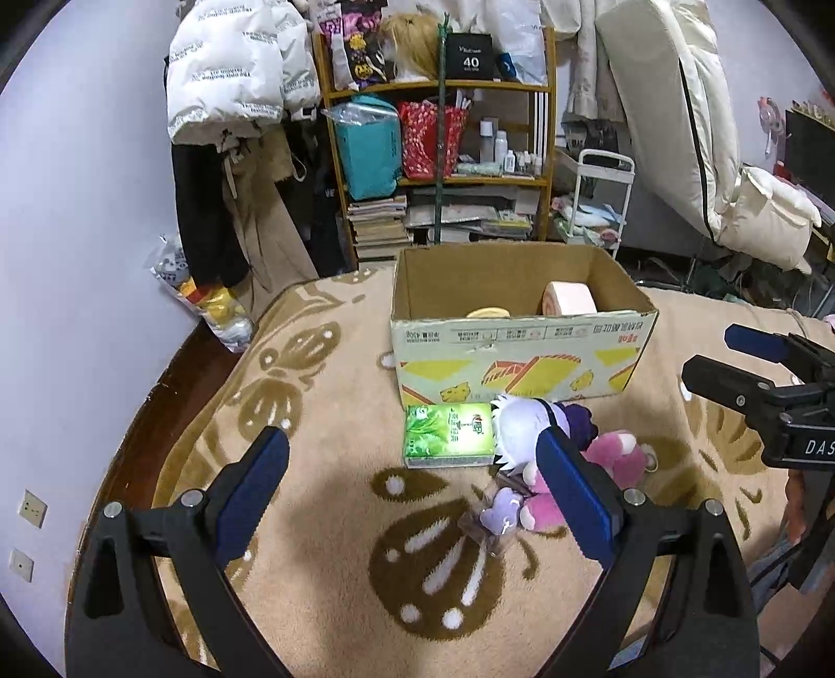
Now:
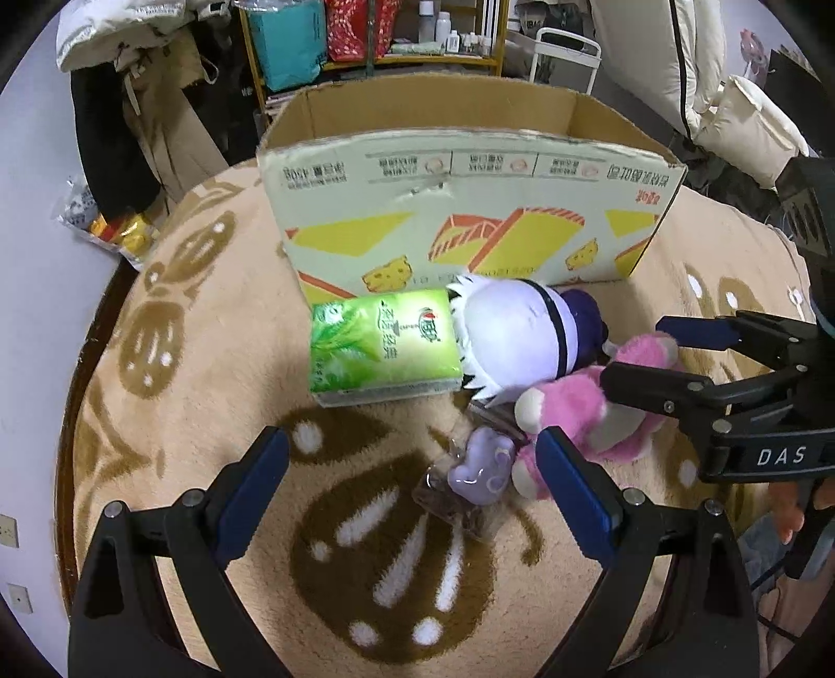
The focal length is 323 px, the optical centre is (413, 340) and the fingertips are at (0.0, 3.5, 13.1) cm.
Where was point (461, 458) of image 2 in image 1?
[490, 505]
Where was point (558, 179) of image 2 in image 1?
[560, 338]
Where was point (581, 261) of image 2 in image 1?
[582, 384]
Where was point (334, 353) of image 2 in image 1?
[421, 435]
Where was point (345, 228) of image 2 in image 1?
[434, 365]
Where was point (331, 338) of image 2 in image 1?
[419, 427]
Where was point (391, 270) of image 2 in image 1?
[457, 390]
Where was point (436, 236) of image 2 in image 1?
[486, 372]
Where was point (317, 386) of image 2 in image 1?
[409, 454]
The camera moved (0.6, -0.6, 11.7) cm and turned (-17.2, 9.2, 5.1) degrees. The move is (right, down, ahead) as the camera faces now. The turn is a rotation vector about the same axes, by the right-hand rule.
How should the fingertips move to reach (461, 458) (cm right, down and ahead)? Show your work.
Same point in image 1: (490, 505)
Lens distortion: too large to triangulate
Estimated depth ≈ 16.1 cm
Right of the camera ≈ 2.6 cm
Down from the camera ≈ 6.3 cm
From the fingertips = (right, down, depth) − fingertips = (2.6, 6.3, 16.1) − (0.0, 3.5, 13.1) = (2.6, 2.8, 3.0) cm
Is that point where the fingertips would close? no
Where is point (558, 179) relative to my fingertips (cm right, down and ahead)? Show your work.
Same point in image 1: (560, 338)
Lens distortion: too large to triangulate
Estimated depth ≈ 13.3 cm
Right of the camera ≈ 7.2 cm
Down from the camera ≈ -7.9 cm
From the fingertips = (right, down, depth) − fingertips = (7.2, -7.9, 13.3) − (0.0, 3.5, 13.1) = (7.2, -11.4, 0.2) cm
Is that point where the fingertips would close? no
